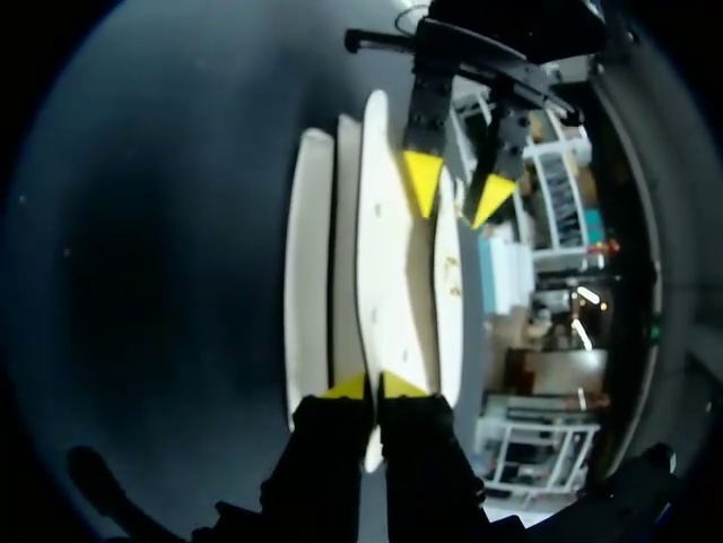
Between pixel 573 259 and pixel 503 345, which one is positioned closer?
pixel 573 259

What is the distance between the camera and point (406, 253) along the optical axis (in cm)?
13.3

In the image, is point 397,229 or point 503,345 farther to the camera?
point 503,345

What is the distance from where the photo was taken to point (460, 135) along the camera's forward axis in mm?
2734

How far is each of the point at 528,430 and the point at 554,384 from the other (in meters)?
1.237

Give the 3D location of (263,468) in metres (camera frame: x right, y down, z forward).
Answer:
(-0.065, 0.112, 0.100)

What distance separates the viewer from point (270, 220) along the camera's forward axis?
124 millimetres

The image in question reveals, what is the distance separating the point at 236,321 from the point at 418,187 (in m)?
0.122

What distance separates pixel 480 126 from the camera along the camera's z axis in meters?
2.771

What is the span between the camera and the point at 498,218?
2.554 metres

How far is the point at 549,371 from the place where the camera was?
2920mm

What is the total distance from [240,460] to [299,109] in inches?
9.14

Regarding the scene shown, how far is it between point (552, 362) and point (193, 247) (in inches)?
169.09

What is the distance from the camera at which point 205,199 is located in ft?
0.309

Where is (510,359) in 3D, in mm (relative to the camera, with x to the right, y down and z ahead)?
(2334, 1315, 3475)

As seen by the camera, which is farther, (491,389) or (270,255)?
(491,389)

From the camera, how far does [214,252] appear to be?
99mm

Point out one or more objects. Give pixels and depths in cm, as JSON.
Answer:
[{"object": "bag", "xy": [390, 260], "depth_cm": 12.3}]
